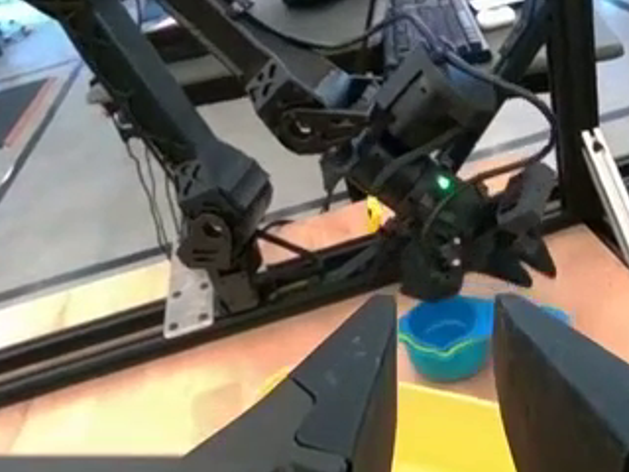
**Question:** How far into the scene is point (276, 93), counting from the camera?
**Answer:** around 49.3 cm

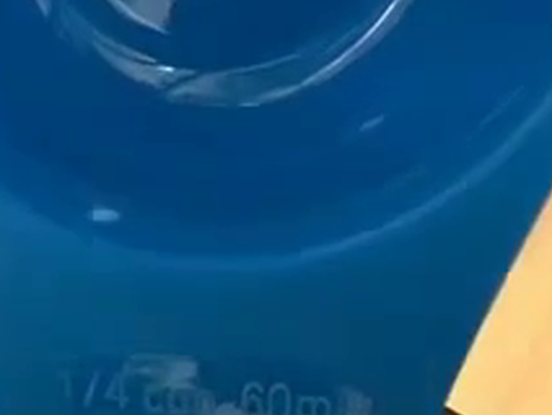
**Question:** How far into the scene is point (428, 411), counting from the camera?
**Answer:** around 7.2 cm

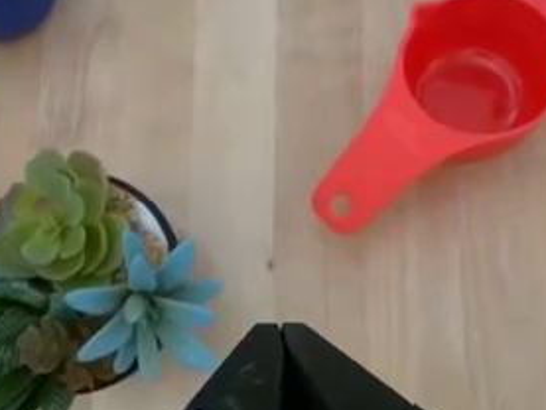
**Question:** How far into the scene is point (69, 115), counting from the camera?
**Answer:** around 37.0 cm

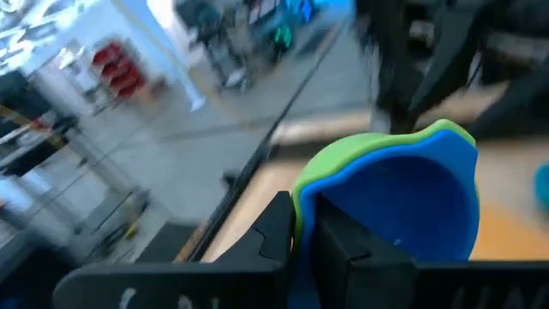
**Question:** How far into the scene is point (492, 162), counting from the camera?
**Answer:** around 44.2 cm

